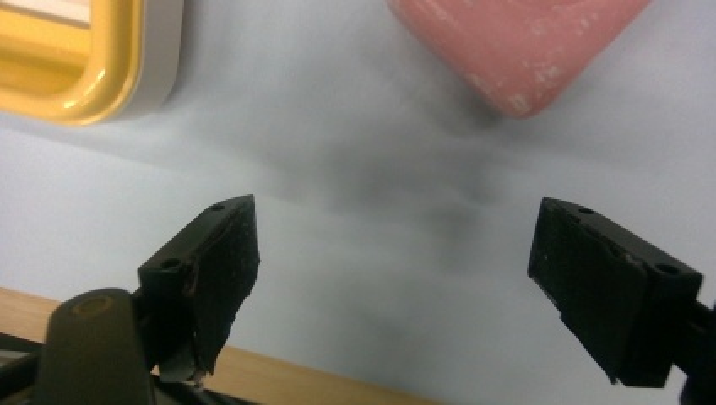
### Compare the depth of the point at <524, 161> and the soap near <524, 41>. Which is farther?
The point at <524, 161>

### Depth reading at the yellow dish near <75, 59>? No need to be exact. Spell it out.
Eleven centimetres

### Please determine how far apart the point at <500, 144> and the point at <333, 179> are. No need to be exact. Spell it out.
Six centimetres

### How far is the yellow dish near <75, 59> located from the soap near <524, 41>? No need to be exact. Spell it out.
Thirteen centimetres

